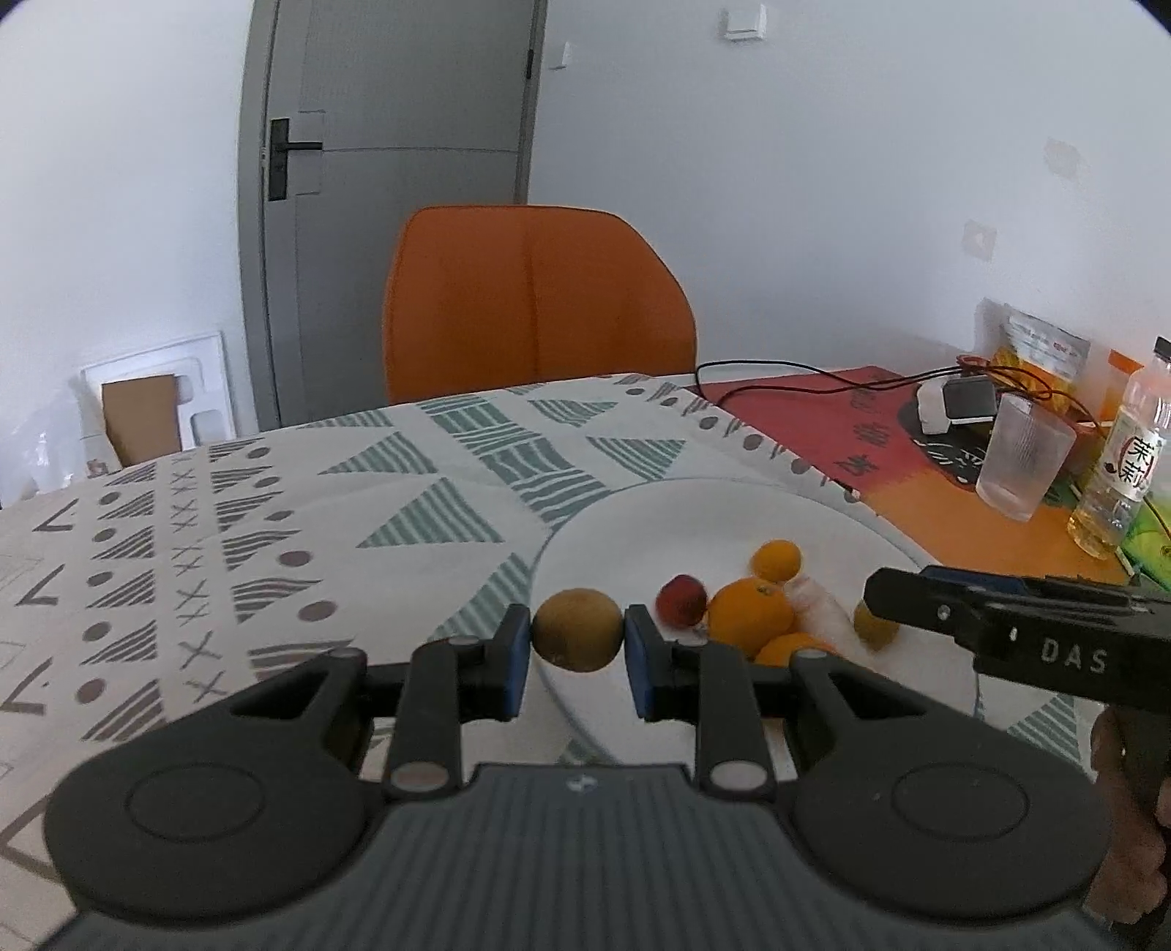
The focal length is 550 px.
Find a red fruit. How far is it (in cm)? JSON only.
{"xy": [681, 600], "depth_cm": 23.8}
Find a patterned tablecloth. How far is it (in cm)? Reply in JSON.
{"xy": [257, 527], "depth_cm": 27.6}
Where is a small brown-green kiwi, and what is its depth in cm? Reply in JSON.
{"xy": [577, 638], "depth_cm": 13.7}
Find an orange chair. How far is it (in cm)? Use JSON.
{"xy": [535, 301], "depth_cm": 74.0}
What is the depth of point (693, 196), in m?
1.02
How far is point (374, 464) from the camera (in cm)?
34.7
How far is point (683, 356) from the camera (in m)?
0.79
